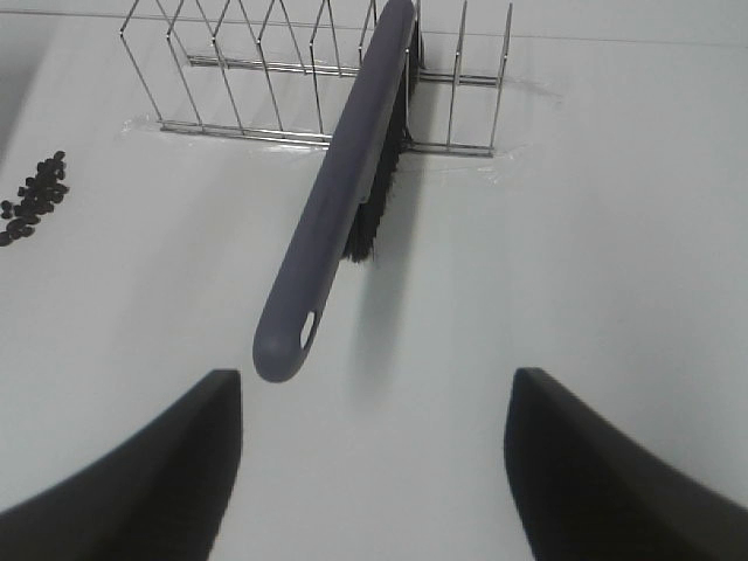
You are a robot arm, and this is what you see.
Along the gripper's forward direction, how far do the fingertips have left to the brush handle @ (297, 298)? The brush handle @ (297, 298) is 180 millimetres ahead.
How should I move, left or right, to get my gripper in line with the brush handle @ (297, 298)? Left, I think.
